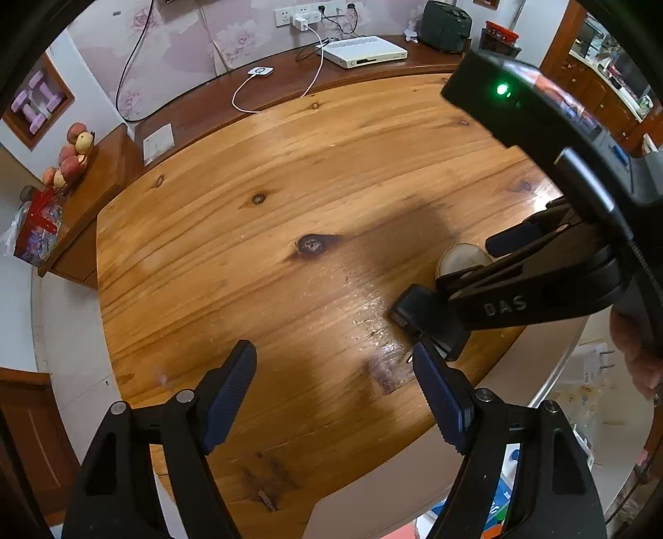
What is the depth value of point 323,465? 14.5 cm
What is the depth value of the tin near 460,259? 17.1 cm
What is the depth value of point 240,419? 15.5 cm
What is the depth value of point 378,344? 17.0 cm
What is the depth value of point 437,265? 17.9 cm
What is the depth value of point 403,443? 14.8 cm
